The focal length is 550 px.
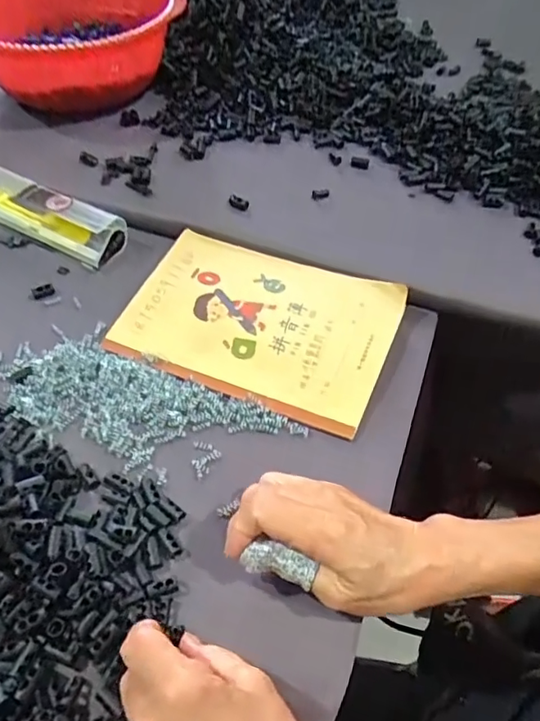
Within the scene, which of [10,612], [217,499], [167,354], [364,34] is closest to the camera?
[10,612]

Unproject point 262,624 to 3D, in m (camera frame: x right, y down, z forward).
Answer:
(-0.005, 0.152, 0.311)

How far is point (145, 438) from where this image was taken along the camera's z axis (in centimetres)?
38.5

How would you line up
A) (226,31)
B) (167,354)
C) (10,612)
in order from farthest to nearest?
(226,31)
(167,354)
(10,612)

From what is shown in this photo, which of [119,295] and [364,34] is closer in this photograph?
[119,295]

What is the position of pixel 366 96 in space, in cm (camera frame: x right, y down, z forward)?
(10.6, -29.0, 62.8)

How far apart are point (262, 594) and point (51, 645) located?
0.120m

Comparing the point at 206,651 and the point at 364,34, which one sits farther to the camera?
the point at 364,34

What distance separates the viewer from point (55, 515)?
0.341 m

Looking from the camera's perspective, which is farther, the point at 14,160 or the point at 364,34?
the point at 364,34

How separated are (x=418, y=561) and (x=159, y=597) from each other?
150 mm

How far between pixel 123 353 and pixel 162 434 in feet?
0.269

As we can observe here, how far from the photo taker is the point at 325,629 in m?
0.308

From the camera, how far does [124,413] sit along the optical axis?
1.293 feet

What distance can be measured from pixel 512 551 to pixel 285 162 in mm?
428

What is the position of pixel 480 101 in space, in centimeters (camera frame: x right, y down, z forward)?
(24.6, -30.1, 66.3)

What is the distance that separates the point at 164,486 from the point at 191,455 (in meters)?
0.030

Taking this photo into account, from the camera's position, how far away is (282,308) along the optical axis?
452 millimetres

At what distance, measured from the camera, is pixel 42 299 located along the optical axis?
1.562 ft

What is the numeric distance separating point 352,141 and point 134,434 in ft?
1.334

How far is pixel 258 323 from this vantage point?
1.458 feet

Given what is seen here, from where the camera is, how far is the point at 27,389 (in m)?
0.409

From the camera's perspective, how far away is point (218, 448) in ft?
1.260
